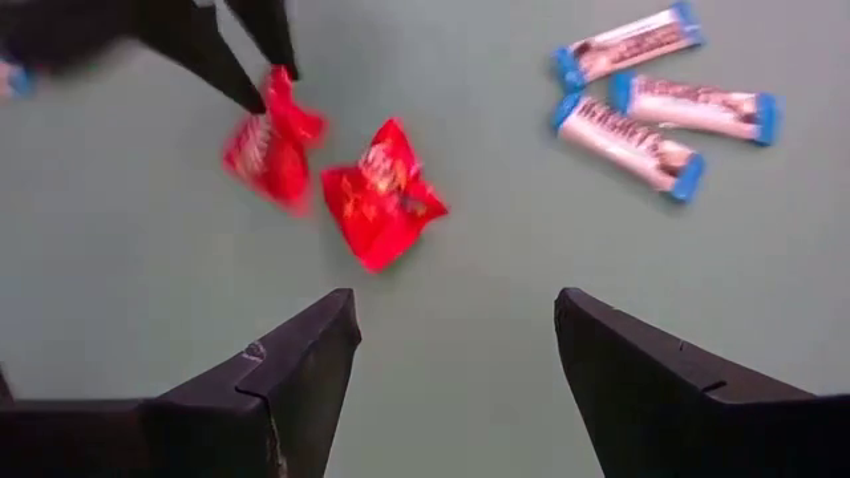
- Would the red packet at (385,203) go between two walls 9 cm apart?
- yes
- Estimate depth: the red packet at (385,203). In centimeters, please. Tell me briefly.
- Looks like 24.5 cm.
